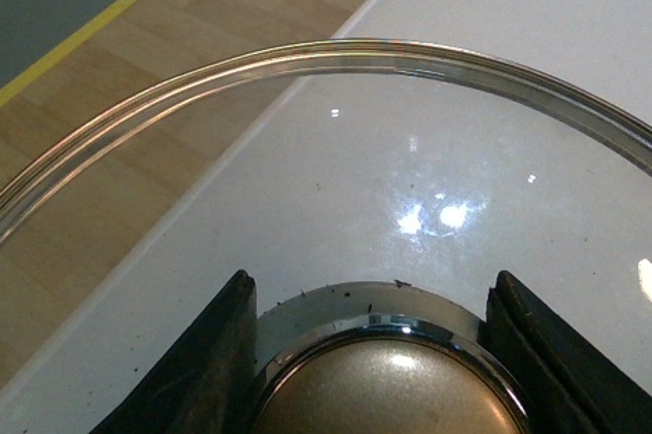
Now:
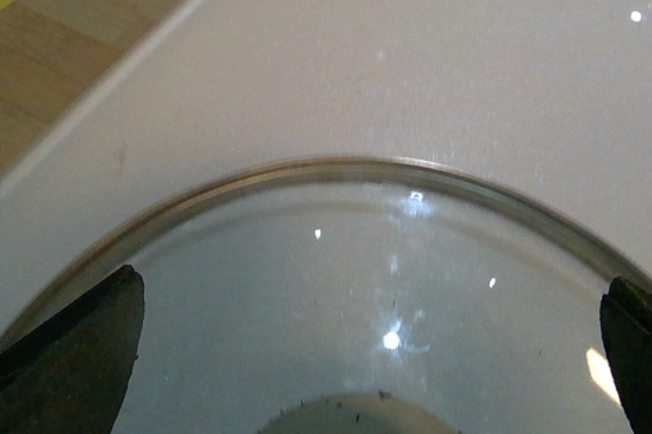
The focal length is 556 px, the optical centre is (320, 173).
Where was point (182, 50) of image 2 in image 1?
[261, 160]
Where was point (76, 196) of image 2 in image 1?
[196, 262]
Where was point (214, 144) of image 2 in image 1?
[283, 231]
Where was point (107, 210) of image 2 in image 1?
[215, 273]
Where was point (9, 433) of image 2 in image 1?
on the gripper
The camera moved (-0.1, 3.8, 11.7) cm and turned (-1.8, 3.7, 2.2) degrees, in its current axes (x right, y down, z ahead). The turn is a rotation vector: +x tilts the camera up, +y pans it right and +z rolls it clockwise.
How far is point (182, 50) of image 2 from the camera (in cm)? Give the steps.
Match in image 1: (261, 160)
Lens distortion: small
Without the rotation = (261, 160) rotated by (1.8, -3.7, -2.2) degrees = (224, 145)
Shift in y = 145 - 50 = 95 px
Pixels from centre = 145 - 173 = -28 px
Depth = (focal length * move down - pixels from centre * move ahead) / shift = (556 * 3.8 - (-28) * 11.7) / 95 = (2112.8 - (-327.6)) / 95 = 2440.4 / 95 = 25.7 cm
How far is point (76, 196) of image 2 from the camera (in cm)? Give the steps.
Match in image 1: (196, 262)
Lens distortion: small
Without the rotation = (196, 262) rotated by (1.8, -3.7, -2.2) degrees = (162, 251)
Shift in x = 162 - 76 = 86 px
Pixels from centre = 162 - 320 = -158 px
Depth = (focal length * move right - pixels from centre * move ahead) / shift = (556 * (-0.1) - (-158) * 11.7) / 86 = (-55.6 - (-1848.6)) / 86 = 1793 / 86 = 20.8 cm
